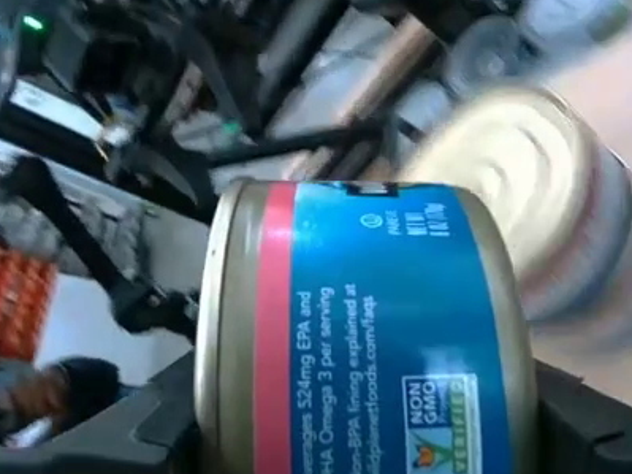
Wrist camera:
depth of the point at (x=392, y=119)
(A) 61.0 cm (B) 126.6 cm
A
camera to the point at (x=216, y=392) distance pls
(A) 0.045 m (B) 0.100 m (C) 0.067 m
C
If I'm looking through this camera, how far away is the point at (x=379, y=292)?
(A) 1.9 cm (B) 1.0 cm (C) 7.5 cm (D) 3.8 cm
C
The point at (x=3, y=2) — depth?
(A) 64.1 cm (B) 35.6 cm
B
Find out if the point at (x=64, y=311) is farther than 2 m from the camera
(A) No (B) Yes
B
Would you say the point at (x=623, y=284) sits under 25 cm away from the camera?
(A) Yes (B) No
A
